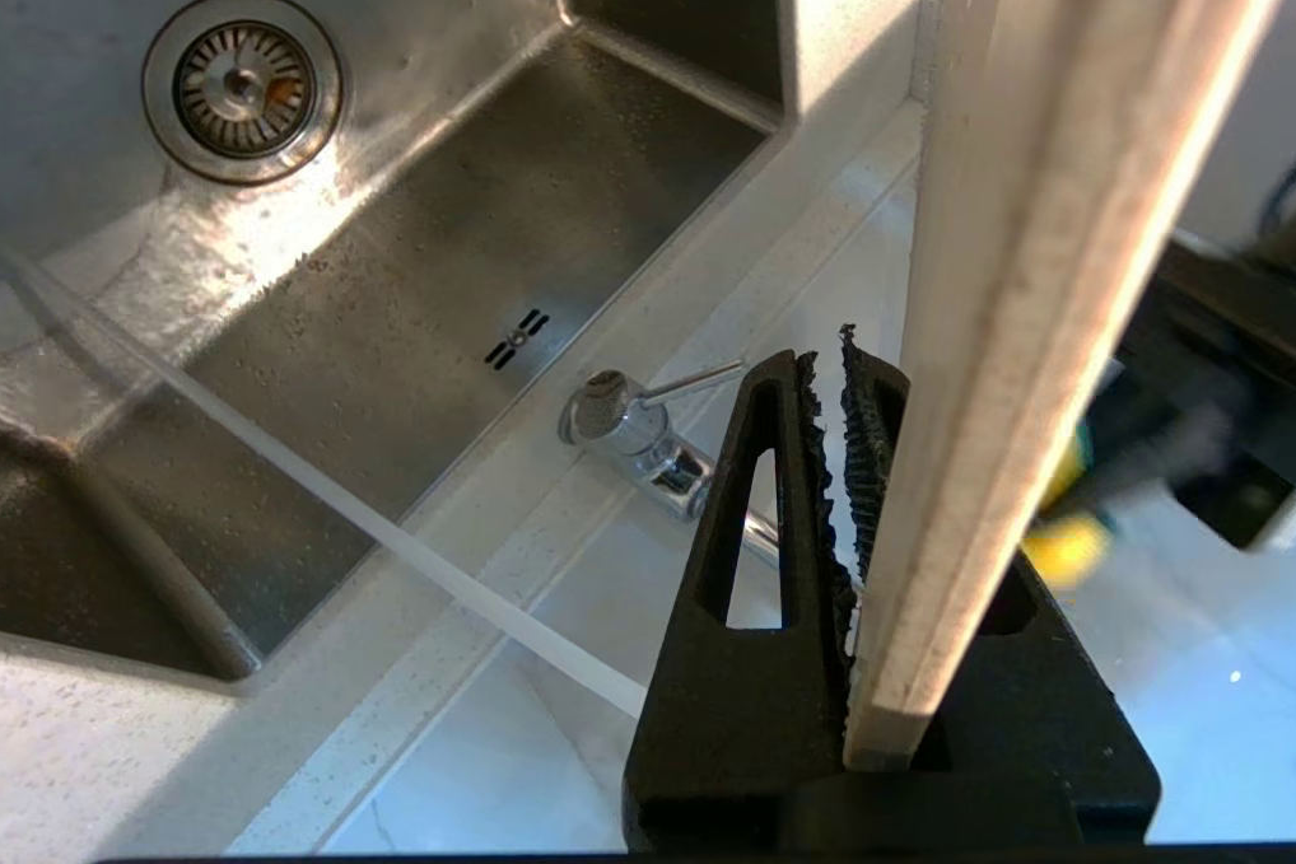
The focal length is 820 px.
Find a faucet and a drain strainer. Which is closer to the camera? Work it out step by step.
Faucet: pixel (616, 416), depth ≈ 51.8 cm
Drain strainer: pixel (243, 76), depth ≈ 46.6 cm
Depths: 46.6 < 51.8
Answer: drain strainer
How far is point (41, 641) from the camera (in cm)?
34.2
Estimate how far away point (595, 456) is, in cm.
60.7
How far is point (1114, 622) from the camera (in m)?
0.56
